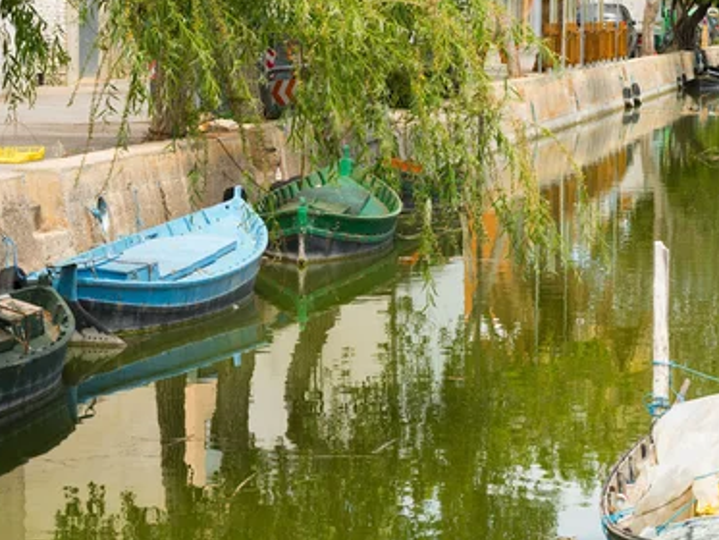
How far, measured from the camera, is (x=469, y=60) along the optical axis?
1273 cm

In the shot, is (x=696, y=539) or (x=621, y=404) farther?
(x=621, y=404)

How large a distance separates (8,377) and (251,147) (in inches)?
375

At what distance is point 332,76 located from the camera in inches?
489

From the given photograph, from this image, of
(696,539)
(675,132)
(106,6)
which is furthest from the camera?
(675,132)

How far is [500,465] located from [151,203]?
9.67 meters

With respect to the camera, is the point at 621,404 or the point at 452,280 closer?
the point at 621,404

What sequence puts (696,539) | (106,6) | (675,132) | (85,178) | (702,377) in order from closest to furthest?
(696,539)
(106,6)
(702,377)
(85,178)
(675,132)

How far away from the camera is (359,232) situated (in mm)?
23776

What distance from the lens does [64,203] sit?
2016 cm

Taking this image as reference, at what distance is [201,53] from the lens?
11602mm

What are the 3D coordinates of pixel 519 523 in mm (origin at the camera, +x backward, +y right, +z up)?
(-12255, 1081, -1712)

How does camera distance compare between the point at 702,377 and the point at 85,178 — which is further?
the point at 85,178

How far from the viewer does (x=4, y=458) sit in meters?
14.2

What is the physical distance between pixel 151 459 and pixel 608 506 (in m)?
5.02

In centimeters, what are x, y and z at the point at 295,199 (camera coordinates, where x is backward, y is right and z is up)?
(-2370, -83, 92)

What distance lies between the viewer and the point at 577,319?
1953cm

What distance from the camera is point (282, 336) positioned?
19424 millimetres

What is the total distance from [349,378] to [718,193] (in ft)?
52.1

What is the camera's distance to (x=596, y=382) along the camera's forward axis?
1643 centimetres

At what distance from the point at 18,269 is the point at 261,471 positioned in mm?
4936

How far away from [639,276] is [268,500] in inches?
407

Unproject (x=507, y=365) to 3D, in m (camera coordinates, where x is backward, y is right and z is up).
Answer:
(-17.36, 1.42, -0.91)
